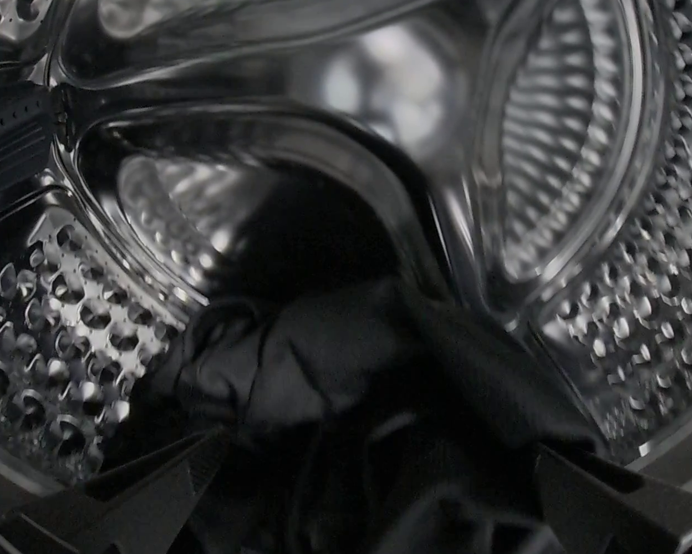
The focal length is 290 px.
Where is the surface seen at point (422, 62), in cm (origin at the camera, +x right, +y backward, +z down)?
(4.3, -14.0, -12.4)

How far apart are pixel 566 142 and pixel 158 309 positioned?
1.225 feet

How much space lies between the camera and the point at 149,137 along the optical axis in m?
0.17

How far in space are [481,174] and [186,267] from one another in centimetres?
24.8

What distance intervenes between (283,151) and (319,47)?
0.07 m

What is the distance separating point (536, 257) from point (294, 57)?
261 mm

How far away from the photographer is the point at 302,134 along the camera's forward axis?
166 mm

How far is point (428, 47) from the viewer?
13.5 cm

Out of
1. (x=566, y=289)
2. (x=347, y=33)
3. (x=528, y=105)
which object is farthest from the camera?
(x=566, y=289)

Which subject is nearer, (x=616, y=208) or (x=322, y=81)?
(x=322, y=81)

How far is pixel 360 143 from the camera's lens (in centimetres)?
16.7

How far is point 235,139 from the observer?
17.1cm

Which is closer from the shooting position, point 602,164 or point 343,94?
point 343,94

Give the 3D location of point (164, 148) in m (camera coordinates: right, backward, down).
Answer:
(-0.130, -0.178, -0.092)

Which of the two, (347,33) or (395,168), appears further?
(395,168)

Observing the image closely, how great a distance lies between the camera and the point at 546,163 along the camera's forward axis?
7.66 inches

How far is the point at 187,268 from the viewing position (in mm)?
239

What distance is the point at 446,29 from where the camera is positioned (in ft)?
0.42

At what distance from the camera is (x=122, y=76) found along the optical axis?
143 millimetres

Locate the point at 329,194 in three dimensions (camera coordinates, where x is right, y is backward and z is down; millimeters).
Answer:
(-11, -187, -55)

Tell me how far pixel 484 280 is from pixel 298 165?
0.18 m

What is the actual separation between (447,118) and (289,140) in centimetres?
9.8

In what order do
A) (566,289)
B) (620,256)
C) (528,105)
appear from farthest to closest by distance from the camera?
(566,289) → (620,256) → (528,105)
